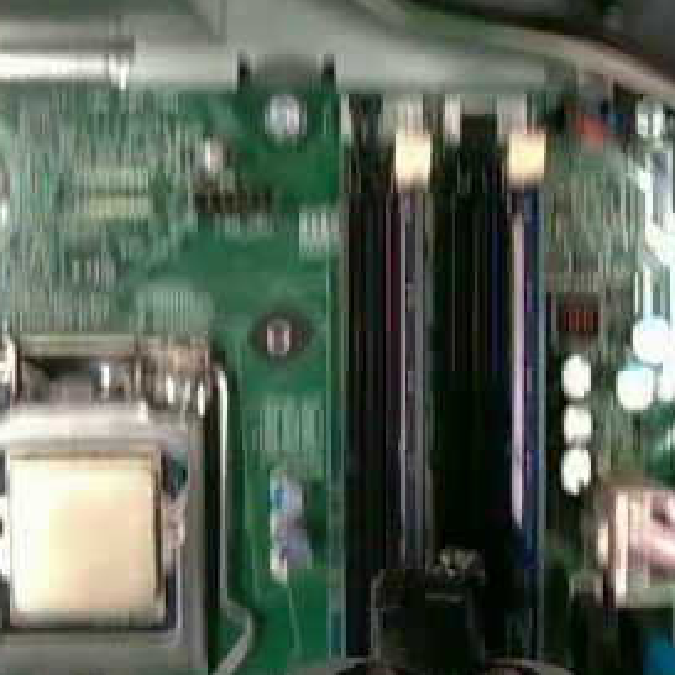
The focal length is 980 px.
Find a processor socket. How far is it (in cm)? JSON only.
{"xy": [82, 510], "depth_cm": 19.0}
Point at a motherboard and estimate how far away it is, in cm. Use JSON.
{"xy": [16, 409], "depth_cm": 19.1}
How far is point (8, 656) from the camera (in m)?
0.191
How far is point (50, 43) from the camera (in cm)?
19.4
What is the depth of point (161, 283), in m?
0.195
